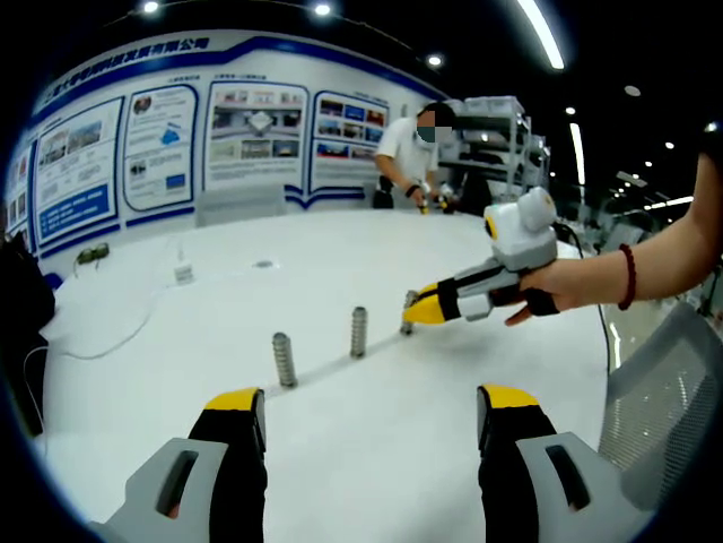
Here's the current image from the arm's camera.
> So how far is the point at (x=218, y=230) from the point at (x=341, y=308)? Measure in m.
As the crow flies, the point at (x=218, y=230) to the point at (x=341, y=308) is 0.72 metres.
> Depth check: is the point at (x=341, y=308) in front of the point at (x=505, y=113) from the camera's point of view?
Yes.
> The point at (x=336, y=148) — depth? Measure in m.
From the look of it, the point at (x=336, y=148) is 2.22 metres from the camera.
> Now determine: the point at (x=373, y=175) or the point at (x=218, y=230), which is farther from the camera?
Depth comparison of the point at (x=373, y=175) and the point at (x=218, y=230): the farther is the point at (x=373, y=175).
